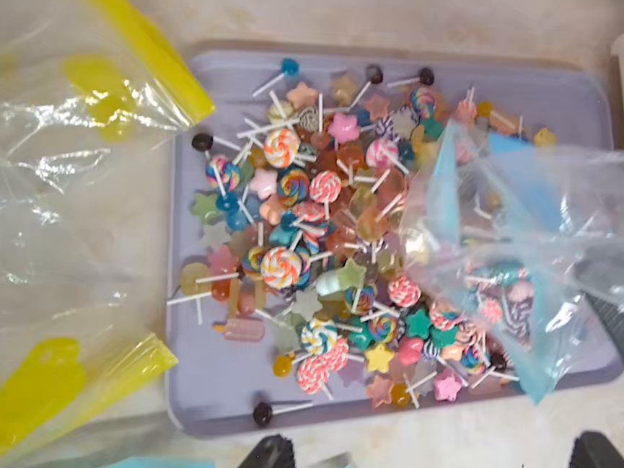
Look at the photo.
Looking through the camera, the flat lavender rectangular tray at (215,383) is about 0.381 m away.
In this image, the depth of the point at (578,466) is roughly 0.086 m.
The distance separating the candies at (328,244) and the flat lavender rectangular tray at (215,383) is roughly 0.124 m.
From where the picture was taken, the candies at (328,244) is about 0.358 m away.
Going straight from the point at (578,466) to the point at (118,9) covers 0.366 m.
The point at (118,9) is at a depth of 0.351 m.
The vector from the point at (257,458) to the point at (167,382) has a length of 0.299 m.
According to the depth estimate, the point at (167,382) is 0.372 m from the camera.
